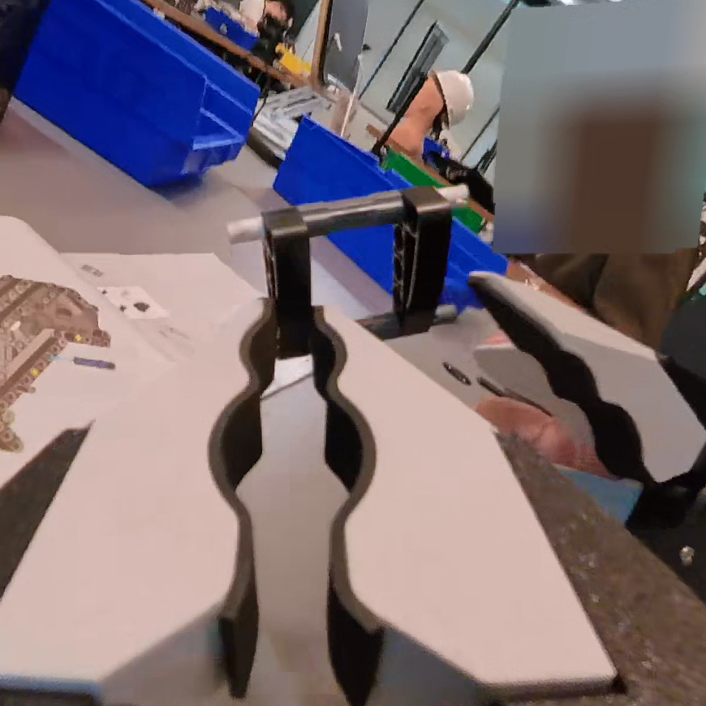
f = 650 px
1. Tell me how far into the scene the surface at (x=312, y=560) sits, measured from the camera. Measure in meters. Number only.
0.267
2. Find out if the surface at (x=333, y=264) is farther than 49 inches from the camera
nope
